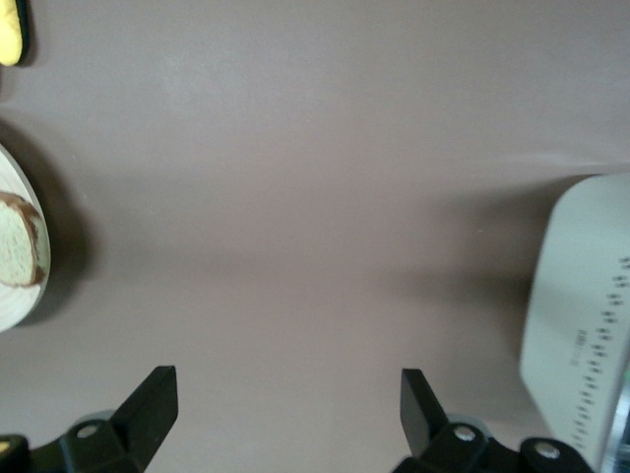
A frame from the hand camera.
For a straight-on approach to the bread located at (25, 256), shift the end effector 31.9 cm to the left and 0.8 cm up.
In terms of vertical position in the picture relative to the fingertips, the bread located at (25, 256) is further up.
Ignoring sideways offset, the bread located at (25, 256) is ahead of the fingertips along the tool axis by 27.1 cm.
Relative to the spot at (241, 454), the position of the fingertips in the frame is higher.
